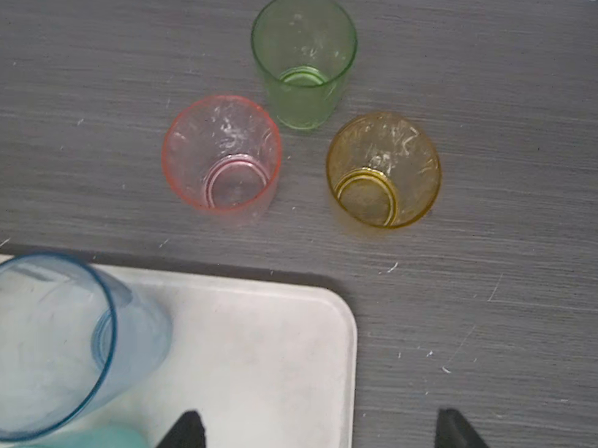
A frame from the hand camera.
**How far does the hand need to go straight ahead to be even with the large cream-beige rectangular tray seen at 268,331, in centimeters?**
about 19.6 centimeters

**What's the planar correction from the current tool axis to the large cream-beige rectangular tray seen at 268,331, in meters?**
0.055 meters to the left / 0.162 meters down

